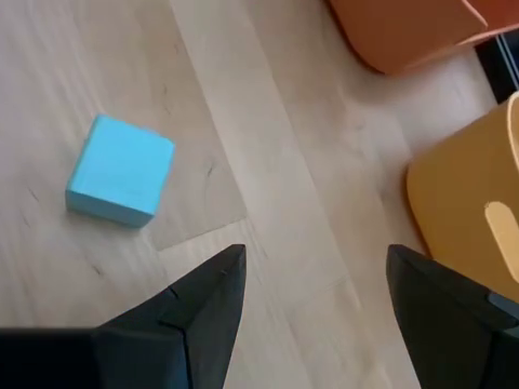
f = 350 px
tool tip to the light-blue cube along axis: 1.9 cm
horizontal and vertical end effector correction for the light-blue cube: left 6.8 cm and up 1.8 cm
